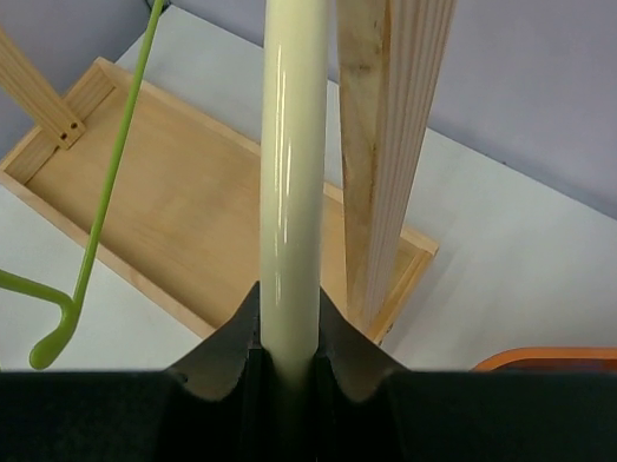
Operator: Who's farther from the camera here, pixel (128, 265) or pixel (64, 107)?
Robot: pixel (64, 107)
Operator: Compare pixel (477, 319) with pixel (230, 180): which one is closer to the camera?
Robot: pixel (477, 319)
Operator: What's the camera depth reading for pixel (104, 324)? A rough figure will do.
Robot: 586 mm
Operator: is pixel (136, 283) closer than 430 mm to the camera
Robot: nope
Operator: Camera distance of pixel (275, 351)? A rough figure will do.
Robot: 89 mm
